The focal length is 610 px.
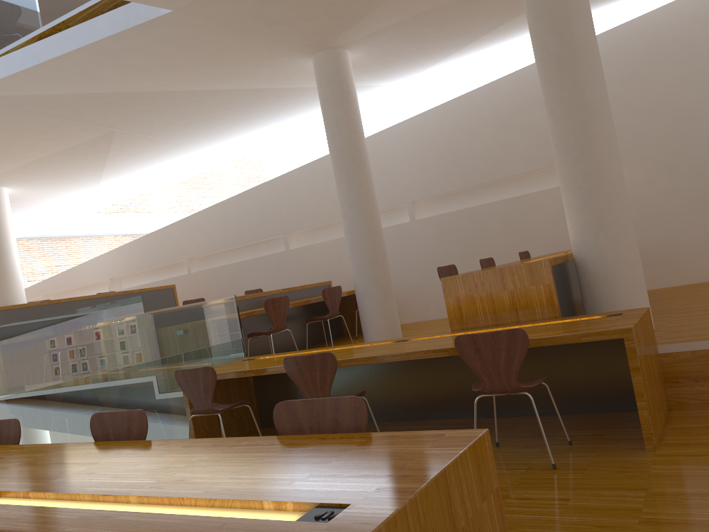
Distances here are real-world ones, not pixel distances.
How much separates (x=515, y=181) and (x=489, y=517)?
22.2 ft

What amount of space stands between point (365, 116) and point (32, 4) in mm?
4328

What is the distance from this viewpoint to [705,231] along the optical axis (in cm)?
663

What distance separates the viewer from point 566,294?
13.8 feet

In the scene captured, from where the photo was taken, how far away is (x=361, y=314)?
6768mm

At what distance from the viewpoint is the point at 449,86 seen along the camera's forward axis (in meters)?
8.14

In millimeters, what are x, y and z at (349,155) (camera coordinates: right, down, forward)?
(-49, -1204, 6693)

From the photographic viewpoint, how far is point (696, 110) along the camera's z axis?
659 cm

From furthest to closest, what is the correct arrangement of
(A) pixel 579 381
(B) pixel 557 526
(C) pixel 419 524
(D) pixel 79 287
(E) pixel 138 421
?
(D) pixel 79 287 → (A) pixel 579 381 → (E) pixel 138 421 → (B) pixel 557 526 → (C) pixel 419 524

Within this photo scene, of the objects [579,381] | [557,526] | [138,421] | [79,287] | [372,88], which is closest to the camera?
[557,526]

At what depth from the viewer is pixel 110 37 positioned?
18.9 ft

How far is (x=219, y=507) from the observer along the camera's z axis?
149 centimetres

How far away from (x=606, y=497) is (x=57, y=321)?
18.5 feet

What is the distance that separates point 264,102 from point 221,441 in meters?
6.85

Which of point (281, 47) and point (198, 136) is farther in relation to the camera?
point (198, 136)

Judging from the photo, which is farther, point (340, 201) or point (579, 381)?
point (340, 201)

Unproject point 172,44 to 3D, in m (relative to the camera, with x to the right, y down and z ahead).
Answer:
(-1.80, -2.20, 6.10)

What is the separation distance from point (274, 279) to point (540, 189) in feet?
14.1

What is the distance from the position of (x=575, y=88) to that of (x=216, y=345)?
3.35 metres

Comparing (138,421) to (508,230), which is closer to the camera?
(138,421)

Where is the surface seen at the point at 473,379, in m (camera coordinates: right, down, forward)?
(0.81, 0.78, 4.18)

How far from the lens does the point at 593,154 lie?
415 cm

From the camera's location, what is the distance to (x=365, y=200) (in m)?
6.70
